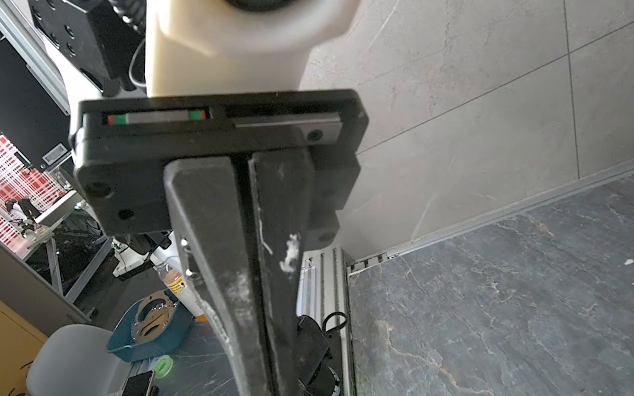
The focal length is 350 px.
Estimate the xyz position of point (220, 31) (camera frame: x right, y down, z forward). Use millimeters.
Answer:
(-19, -29, 68)

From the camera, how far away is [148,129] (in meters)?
0.104

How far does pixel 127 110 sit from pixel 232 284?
0.062 m

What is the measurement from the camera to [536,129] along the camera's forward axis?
0.668 metres

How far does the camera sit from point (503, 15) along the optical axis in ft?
1.928

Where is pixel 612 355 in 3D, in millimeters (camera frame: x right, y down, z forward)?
(325, 168, 424)

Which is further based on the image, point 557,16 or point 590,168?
point 590,168

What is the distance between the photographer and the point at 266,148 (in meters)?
0.112

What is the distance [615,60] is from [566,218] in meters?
0.231

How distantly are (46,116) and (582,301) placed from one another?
1000 mm

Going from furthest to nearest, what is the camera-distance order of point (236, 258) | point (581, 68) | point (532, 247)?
point (581, 68), point (532, 247), point (236, 258)

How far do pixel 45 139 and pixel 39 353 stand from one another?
0.631 metres

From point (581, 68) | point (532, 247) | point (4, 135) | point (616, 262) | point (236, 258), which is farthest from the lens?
point (4, 135)

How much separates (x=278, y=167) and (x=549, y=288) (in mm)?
535

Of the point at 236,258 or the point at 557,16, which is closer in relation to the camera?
the point at 236,258

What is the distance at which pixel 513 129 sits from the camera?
0.667 m

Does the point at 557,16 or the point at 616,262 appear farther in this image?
the point at 557,16

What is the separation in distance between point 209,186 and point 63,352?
120.4 cm

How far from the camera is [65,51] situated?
19.3 cm

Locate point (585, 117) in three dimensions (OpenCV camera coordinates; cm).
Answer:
(42.9, -11.6, 66.0)

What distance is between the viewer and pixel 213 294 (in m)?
0.096

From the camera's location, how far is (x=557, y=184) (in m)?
0.717

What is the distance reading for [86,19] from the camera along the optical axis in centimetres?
16.7
